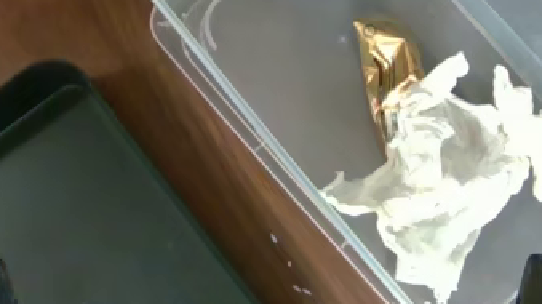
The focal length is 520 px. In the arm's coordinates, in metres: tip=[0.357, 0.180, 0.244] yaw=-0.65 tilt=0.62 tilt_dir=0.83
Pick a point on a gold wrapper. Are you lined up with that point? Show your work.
Gold wrapper: at (389, 52)
Going straight down, the gripper lands at: (242, 211)
Gap right in the picture ~ 0.090 m
Gap up in the picture ~ 0.102 m
Picture right, in the arm's axes = (cos(yaw), sin(yaw)) = (cos(-0.65), sin(-0.65)) = (0.796, -0.605)
Picture up, in the arm's axes = (-sin(yaw), cos(yaw)) = (0.605, 0.796)
Move = gap right * picture right + gap up * picture up = 0.090 * (0.796, -0.605) + 0.102 * (0.605, 0.796) = (0.133, 0.027) m
Target = tip + move = (0.357, 0.180) + (0.133, 0.027) = (0.490, 0.207) m
Length of the move = sqrt(0.133**2 + 0.027**2) = 0.136 m
Lined up (within 0.02 m)? 0.136 >= 0.02, so no
